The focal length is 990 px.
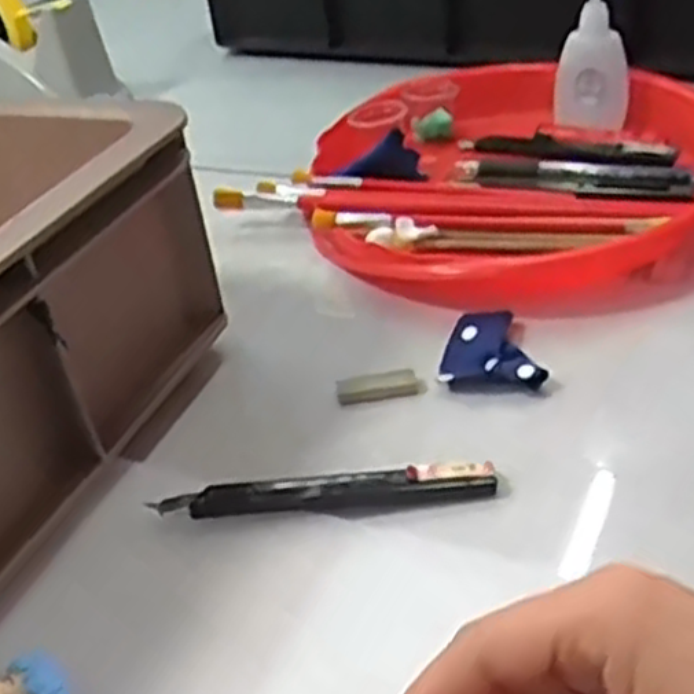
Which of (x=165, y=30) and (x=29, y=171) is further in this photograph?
(x=165, y=30)

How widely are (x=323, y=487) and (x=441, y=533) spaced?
0.168ft

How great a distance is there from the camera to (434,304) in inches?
20.28

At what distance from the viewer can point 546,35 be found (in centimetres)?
70.6

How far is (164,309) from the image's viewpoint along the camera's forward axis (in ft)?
1.53

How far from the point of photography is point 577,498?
397 millimetres

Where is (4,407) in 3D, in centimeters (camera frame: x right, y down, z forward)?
(-12.9, 2.3, 36.7)

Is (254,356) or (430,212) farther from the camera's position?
(430,212)

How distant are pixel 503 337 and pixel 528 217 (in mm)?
104

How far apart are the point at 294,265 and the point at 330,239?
0.106 feet

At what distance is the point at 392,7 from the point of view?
762 mm

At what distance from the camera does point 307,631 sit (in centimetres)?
34.7

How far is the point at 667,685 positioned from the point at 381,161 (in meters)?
0.41

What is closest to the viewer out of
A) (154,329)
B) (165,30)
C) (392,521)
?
(392,521)

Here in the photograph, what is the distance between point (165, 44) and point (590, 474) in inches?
25.25

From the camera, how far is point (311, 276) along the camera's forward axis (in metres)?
0.57

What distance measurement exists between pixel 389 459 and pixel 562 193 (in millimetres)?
217

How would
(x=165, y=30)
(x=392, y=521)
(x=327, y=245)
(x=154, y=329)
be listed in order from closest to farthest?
(x=392, y=521) < (x=154, y=329) < (x=327, y=245) < (x=165, y=30)

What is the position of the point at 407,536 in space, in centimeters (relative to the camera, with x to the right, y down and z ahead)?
(2.3, 7.2, 38.1)

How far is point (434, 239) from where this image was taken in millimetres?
539

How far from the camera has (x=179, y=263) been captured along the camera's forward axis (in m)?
0.48

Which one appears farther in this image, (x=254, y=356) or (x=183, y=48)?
(x=183, y=48)

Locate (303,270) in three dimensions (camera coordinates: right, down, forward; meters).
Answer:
(-0.026, -0.045, 0.577)
